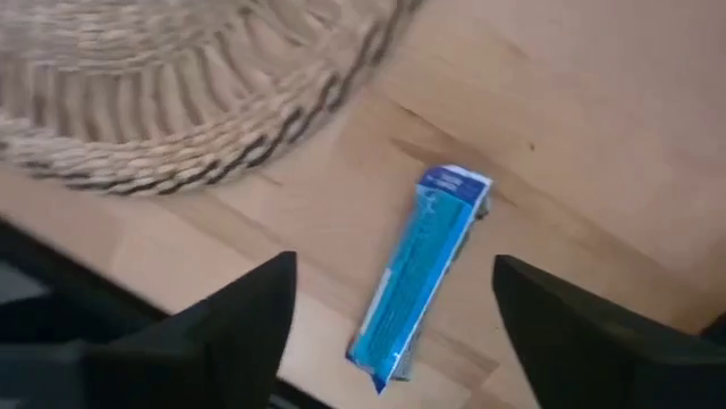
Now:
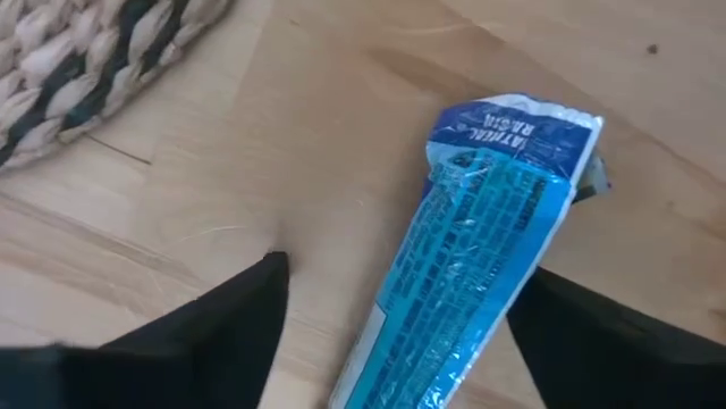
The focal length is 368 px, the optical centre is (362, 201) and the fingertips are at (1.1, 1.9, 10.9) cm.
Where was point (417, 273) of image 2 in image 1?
[407, 247]
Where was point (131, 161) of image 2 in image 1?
[272, 183]
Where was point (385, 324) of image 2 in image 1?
[391, 277]
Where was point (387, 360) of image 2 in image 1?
[390, 297]
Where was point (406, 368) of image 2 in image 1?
[399, 300]
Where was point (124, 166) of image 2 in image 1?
[268, 185]
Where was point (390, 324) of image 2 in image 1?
[393, 276]
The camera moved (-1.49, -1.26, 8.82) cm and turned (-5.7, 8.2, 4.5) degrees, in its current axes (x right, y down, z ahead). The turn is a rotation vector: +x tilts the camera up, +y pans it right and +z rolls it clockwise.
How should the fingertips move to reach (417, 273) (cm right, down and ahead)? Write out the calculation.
Same point in image 1: (407, 247)
Lens distortion: small
With the camera's turn undone = (407, 247) rotated by (5.7, -8.2, -4.5) degrees = (356, 208)
Disparity in y = 208 − 273 = -65 px
Pixels from centre = 208 − 201 = 7 px
Depth = (focal length × move down − pixels from centre × move ahead) / disparity = (368 × (-1.26) − 7 × 8.82) / (-65) = (-463.68 − 61.74) / (-65) = -525.42 / (-65) = 8.1 cm
Right of the camera = (x − centre x) × depth / focal length = (417 − 362) × 8.1 / 368 = 1.2 cm
Down from the camera = (y − centre y) × depth / focal length = (273 − 201) × 8.1 / 368 = 1.6 cm
From the fingertips = (right, down, depth) − fingertips = (1.2, 1.6, 8.1) − (1.1, 1.9, 10.9) = (0.1, -0.3, -2.8) cm
Between the fingers? maybe
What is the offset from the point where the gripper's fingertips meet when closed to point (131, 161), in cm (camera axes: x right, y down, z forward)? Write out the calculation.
Same point in image 1: (272, 183)
Lens distortion: small
With the camera's turn undone = (272, 183) rotated by (5.7, -8.2, -4.5) degrees = (210, 154)
Disparity in x = 210 − 131 = 79 px
Pixels from centre = 210 − 362 = -152 px
Depth = (focal length × move right − pixels from centre × move ahead) / disparity = (368 × (-1.49) − (-152) × 8.82) / 79 = (-548.32 − (-1340.64)) / 79 = 792.32 / 79 = 10.0 cm
Right of the camera = (x − centre x) × depth / focal length = (131 − 362) × 10.0 / 368 = -6.3 cm
Down from the camera = (y − centre y) × depth / focal length = (161 − 201) × 10.0 / 368 = -1.1 cm
From the fingertips = (right, down, depth) − fingertips = (-6.3, -1.1, 10.0) − (1.1, 1.9, 10.9) = (-7.4, -3.0, -0.9) cm
Between the fingers? no
